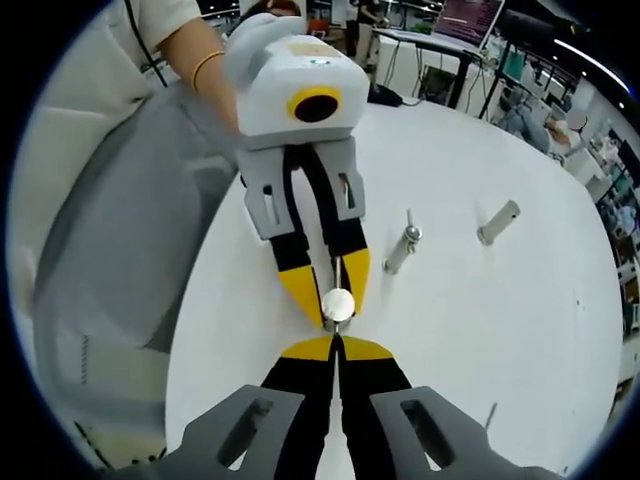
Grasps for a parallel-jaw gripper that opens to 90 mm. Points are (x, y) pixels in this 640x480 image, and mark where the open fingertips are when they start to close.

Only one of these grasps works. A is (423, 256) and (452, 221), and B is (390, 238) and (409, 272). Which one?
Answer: B

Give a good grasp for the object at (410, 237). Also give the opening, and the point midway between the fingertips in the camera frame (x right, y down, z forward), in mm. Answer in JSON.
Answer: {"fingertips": [[381, 256], [419, 249]], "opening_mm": 35, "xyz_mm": [58, 7, 166]}

